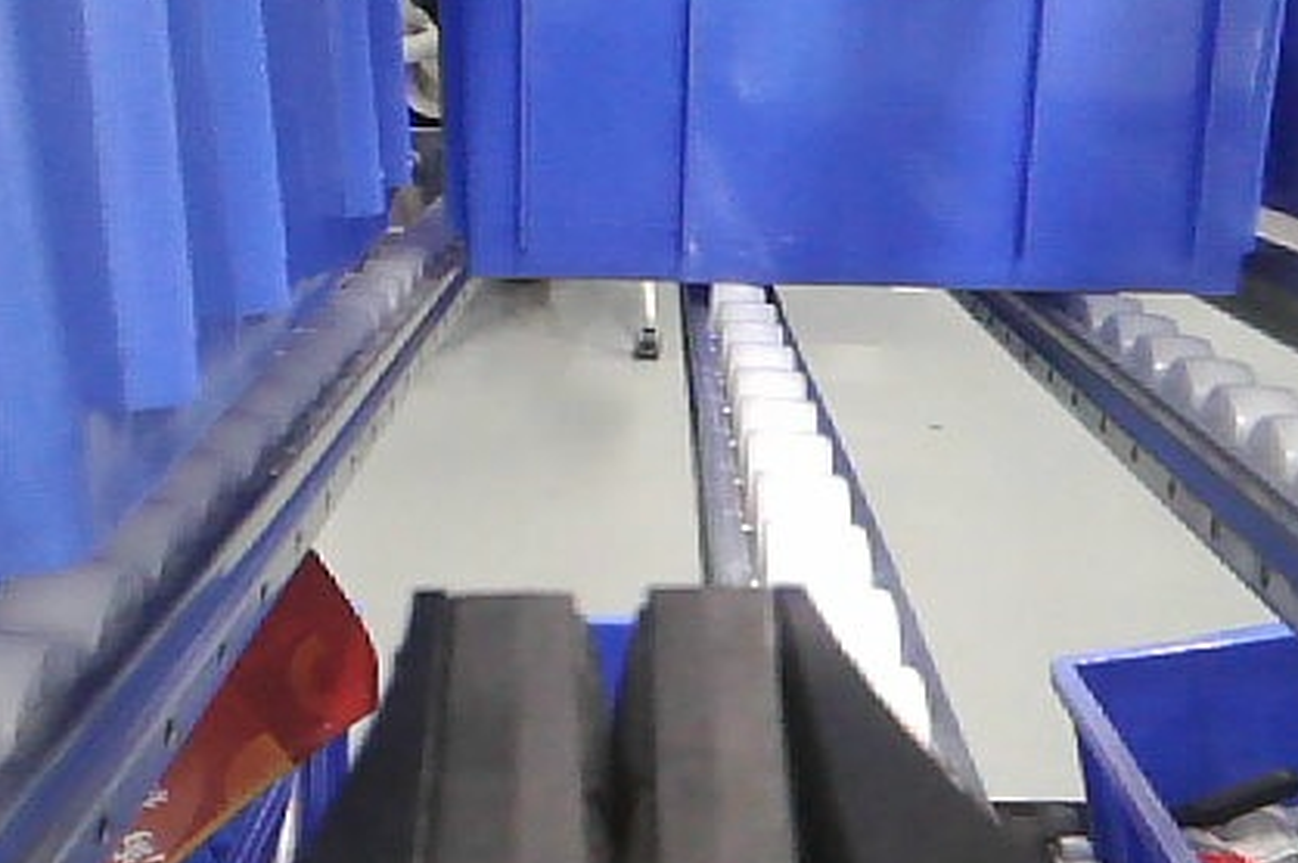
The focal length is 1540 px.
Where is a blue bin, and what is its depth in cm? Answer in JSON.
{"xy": [808, 63], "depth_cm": 61.0}
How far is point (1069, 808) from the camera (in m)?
1.10
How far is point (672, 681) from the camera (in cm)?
9.7
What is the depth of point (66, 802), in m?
0.27
